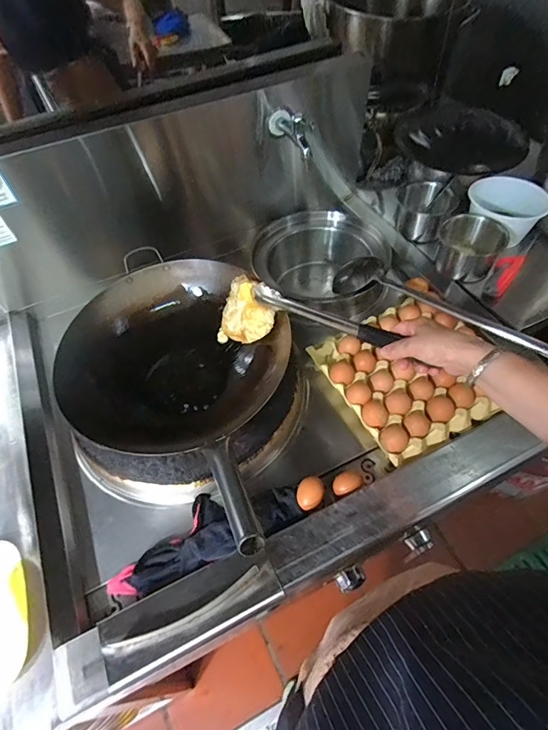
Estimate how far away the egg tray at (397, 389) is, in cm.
74.9
